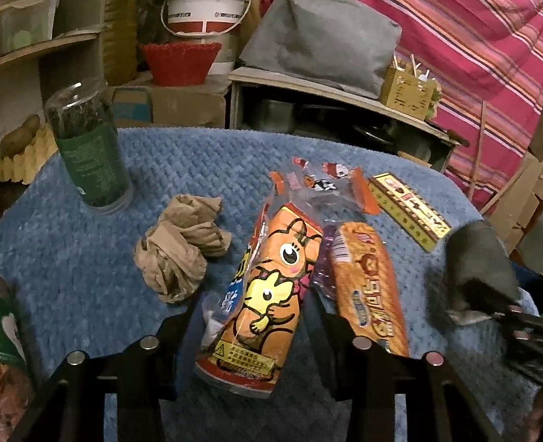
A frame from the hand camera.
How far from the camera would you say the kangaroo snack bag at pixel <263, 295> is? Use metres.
~0.109 m.

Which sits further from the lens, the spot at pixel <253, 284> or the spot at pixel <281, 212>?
The spot at pixel <281, 212>.

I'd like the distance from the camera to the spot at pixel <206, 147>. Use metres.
~0.316 m.

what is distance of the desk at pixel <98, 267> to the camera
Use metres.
~0.167 m.

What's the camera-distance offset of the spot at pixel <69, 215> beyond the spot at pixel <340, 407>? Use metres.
~0.076 m.

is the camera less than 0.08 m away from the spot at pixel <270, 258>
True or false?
False.

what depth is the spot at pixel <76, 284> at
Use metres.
~0.151 m.

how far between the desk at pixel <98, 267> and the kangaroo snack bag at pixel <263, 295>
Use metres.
~0.147 m.

